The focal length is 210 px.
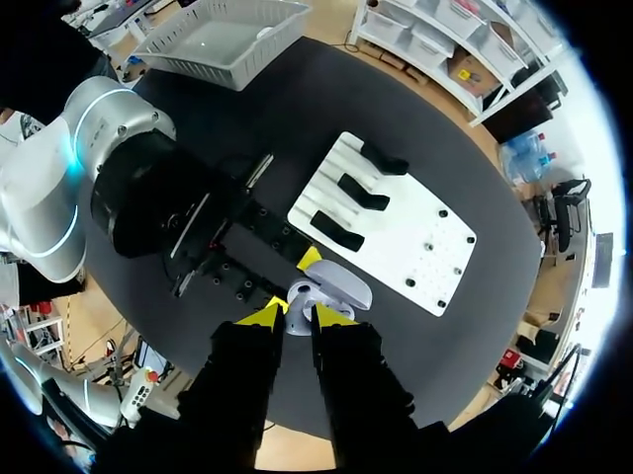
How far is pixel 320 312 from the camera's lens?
0.100 meters

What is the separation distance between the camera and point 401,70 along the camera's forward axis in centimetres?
111.6

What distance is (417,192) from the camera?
27.8 cm

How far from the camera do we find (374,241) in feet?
0.899

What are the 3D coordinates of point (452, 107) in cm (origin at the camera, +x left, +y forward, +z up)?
(-115.7, 110.7, 96.5)

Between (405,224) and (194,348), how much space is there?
0.377m

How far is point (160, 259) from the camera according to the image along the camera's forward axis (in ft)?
0.876

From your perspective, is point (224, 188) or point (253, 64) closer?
point (224, 188)

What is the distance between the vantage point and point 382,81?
0.296 metres

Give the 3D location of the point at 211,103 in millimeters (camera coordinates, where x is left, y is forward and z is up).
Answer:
(159, 284, 218)

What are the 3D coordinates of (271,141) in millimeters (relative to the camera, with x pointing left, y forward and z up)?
(47, 283, 129)

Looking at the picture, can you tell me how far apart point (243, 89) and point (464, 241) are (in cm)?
45.4

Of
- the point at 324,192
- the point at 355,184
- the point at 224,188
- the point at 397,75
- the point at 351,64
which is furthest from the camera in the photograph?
the point at 397,75

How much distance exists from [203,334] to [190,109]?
377mm

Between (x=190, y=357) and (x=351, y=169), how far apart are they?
391mm

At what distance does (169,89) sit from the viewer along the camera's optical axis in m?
0.283

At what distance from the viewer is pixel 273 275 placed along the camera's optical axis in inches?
10.79

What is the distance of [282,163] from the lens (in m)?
0.282

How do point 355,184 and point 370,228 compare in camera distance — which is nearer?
point 355,184

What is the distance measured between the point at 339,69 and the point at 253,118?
18.8 cm

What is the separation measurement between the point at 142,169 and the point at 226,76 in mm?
276

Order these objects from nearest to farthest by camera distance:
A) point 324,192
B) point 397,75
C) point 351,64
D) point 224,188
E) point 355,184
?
point 224,188 < point 355,184 < point 324,192 < point 351,64 < point 397,75
